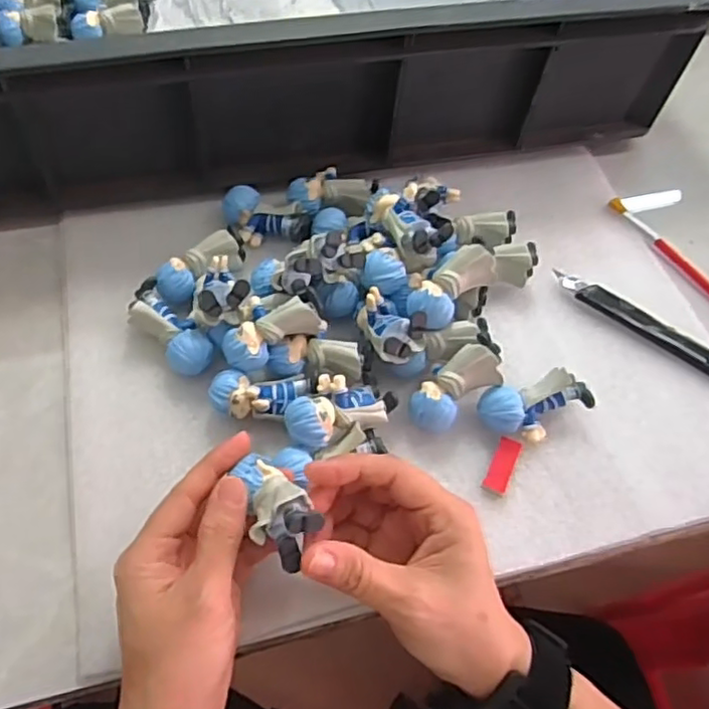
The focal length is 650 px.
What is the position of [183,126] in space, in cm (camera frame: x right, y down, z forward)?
(-11.3, -14.9, 41.2)

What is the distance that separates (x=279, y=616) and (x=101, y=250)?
10.26 inches

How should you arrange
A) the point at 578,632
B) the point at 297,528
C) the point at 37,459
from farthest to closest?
the point at 578,632 → the point at 37,459 → the point at 297,528

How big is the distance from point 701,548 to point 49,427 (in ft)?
2.743

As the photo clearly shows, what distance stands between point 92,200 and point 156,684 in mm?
324

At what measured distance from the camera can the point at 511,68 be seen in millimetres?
443

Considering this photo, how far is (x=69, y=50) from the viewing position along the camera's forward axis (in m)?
0.344

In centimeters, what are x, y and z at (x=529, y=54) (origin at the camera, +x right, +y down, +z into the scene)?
(11.3, -19.8, 43.5)

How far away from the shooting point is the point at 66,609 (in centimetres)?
31.5

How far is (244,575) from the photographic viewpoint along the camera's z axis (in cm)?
32.5

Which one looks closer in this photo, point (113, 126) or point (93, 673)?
point (93, 673)

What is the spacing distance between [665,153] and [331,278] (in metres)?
0.322

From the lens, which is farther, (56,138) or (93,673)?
(56,138)

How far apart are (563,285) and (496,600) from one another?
22.6 centimetres

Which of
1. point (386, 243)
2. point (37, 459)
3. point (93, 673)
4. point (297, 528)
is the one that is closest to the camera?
point (297, 528)

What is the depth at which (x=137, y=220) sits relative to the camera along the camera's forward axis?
44.1cm

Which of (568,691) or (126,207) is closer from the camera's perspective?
(568,691)

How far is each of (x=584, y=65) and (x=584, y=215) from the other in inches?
4.02

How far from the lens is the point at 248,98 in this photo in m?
0.412

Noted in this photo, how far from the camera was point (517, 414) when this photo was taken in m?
0.376

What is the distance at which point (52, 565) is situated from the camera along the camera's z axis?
325 mm

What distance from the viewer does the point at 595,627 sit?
2.141ft

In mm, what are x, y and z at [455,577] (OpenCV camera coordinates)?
(42, 98, 289)
